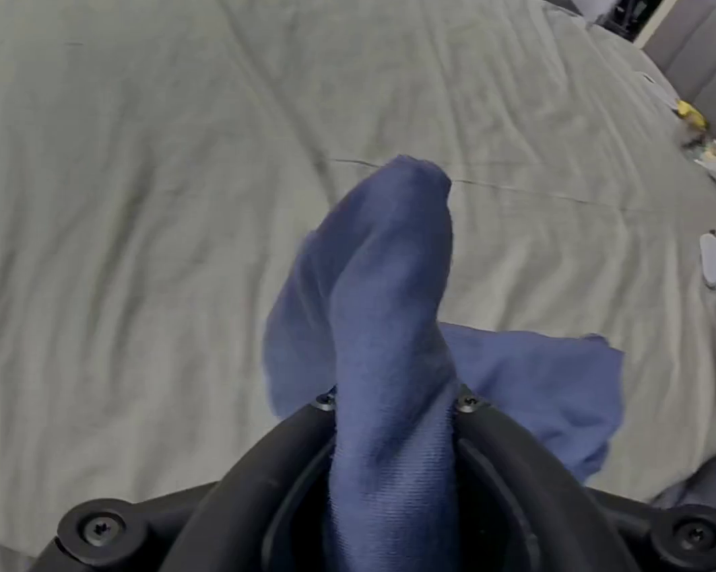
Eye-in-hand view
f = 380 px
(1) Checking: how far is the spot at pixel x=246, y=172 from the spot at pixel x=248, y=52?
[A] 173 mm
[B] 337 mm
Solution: [A] 173 mm
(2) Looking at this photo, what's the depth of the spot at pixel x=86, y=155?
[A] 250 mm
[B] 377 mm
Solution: [A] 250 mm
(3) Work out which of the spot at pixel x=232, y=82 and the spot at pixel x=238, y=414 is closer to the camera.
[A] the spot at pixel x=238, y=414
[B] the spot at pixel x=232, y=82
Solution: [A] the spot at pixel x=238, y=414
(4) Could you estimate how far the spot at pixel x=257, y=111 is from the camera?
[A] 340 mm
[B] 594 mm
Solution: [A] 340 mm
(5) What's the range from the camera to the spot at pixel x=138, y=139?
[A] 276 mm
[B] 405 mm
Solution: [A] 276 mm
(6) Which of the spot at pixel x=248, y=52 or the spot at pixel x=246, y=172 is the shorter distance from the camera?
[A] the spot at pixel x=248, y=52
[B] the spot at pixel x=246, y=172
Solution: [B] the spot at pixel x=246, y=172
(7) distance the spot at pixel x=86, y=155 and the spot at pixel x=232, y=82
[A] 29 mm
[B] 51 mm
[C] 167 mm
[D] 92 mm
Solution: [C] 167 mm
